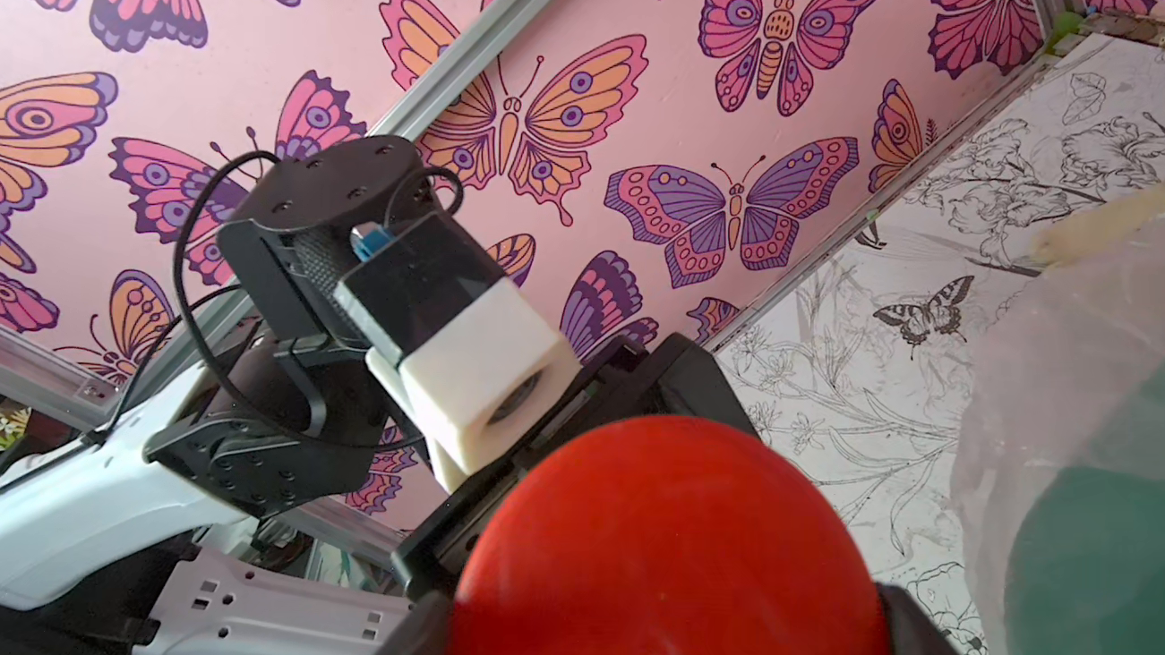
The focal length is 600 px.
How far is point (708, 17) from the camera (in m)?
0.596
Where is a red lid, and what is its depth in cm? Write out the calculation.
Pixel: (672, 642)
Opposite edges: (452, 624), (884, 624)
Span in the image = 884 - 452 = 432 px
Actual span ≈ 6.1 cm
Depth = focal length × actual span / span in the image = 600 × 6.1 / 432 = 8.5 cm
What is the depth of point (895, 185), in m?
0.684
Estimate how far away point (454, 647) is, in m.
0.085
